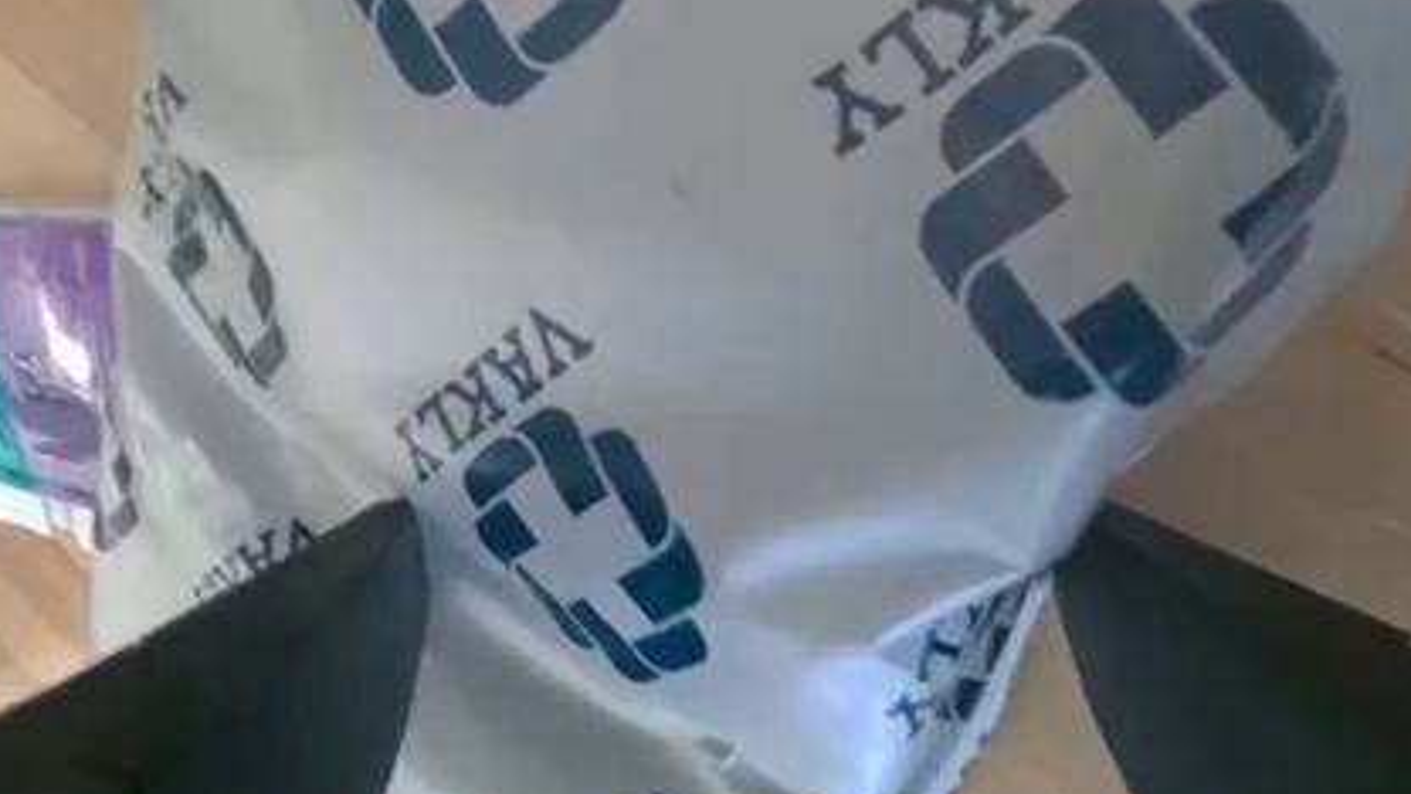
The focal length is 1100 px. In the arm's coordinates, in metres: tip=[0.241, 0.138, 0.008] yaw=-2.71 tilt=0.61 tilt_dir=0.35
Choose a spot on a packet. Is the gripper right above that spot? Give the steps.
Packet: pixel (700, 707)
Spot straight below the gripper: (770, 551)
Gap right in the image ≈ 0.001 m
Gap up in the image ≈ -0.010 m
Image right, in the arm's axes = (cos(yaw), sin(yaw)) = (cos(-2.71), sin(-2.71)) = (-0.908, -0.418)
Image up, in the arm's axes = (-sin(yaw), cos(yaw)) = (0.418, -0.908)
Move = gap right × image right + gap up × image up = 0.001 × (-0.908, -0.418) + (-0.010) × (0.418, -0.908) = (-0.005, 0.009) m
Goal = tip + move = (0.241, 0.138) + (-0.005, 0.009) = (0.236, 0.147) m
Length of the move = √((-0.005)² + 0.009²) = 0.010 m
Lined up (within 0.02 m)? 0.010 < 0.02, so yes
